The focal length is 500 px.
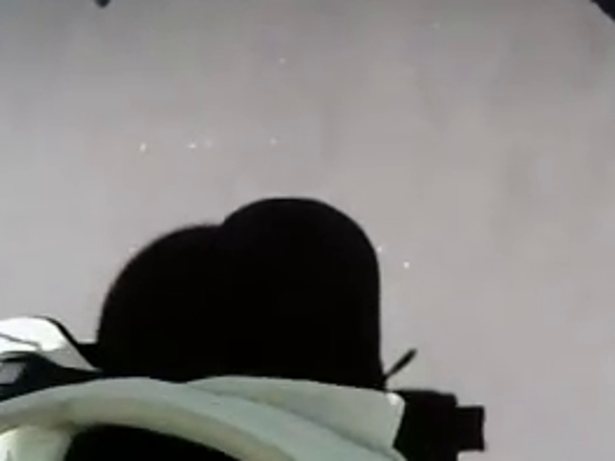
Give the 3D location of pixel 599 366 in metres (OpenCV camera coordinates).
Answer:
(0.113, 0.049, 0.162)

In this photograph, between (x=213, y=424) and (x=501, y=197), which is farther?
(x=501, y=197)

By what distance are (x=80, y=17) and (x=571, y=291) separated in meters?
0.305

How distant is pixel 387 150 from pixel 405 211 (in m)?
0.028

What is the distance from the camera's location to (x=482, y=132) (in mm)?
200

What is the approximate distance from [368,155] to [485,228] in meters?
0.056

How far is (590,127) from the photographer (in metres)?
0.195

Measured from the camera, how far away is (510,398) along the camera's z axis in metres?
0.164

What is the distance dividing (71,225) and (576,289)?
22.2 cm

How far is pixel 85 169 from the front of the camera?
22.5 cm

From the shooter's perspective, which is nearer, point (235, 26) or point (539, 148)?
point (539, 148)

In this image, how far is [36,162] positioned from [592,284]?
269mm

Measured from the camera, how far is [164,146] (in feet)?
0.724

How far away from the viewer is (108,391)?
3.78 inches

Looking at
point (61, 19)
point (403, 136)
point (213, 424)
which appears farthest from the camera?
point (61, 19)

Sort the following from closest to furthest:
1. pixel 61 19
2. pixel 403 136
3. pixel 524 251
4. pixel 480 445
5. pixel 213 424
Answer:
pixel 213 424 → pixel 480 445 → pixel 524 251 → pixel 403 136 → pixel 61 19

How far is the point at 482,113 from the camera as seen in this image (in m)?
0.203

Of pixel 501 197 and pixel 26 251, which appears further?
pixel 26 251

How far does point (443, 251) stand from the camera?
186 mm

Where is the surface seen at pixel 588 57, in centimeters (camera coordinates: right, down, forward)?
(13.2, -9.3, 20.7)

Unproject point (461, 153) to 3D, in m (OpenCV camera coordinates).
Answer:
(0.063, -0.034, 0.198)

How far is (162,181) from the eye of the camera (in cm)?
21.5

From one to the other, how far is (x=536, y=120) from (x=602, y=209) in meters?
0.048
